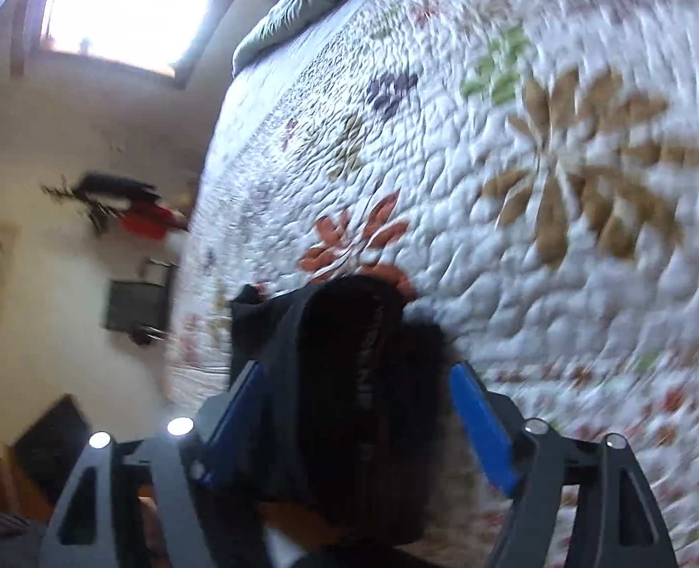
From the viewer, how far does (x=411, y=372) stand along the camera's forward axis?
192 mm

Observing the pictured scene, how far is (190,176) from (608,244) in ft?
10.662

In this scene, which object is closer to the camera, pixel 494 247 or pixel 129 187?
pixel 494 247

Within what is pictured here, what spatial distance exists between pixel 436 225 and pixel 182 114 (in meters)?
2.792

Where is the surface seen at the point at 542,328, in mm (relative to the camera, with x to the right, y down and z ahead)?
(98, 22, 131)

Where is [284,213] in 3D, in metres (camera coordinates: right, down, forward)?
(-0.090, -0.097, 0.407)

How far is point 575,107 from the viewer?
0.120m

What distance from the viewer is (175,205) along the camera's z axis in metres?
2.352

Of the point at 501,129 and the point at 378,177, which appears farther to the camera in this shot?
the point at 378,177

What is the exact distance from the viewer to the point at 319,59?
0.498 meters

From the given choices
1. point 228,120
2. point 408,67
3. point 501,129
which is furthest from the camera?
point 228,120

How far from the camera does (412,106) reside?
0.237 m

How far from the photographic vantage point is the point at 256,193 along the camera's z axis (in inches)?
21.44

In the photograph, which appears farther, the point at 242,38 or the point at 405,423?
the point at 242,38

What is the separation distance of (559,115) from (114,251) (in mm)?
2882

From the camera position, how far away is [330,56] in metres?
0.448

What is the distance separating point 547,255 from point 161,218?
2720 mm

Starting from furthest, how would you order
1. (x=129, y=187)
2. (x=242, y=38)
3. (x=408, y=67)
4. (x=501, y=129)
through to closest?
(x=129, y=187), (x=242, y=38), (x=408, y=67), (x=501, y=129)

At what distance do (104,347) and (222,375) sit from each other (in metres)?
2.297

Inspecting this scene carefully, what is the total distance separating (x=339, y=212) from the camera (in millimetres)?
295

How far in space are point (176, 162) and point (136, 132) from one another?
1.860ft

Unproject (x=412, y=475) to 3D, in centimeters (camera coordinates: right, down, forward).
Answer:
(4.1, 12.6, 17.0)

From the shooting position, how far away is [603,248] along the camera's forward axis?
10.8 centimetres
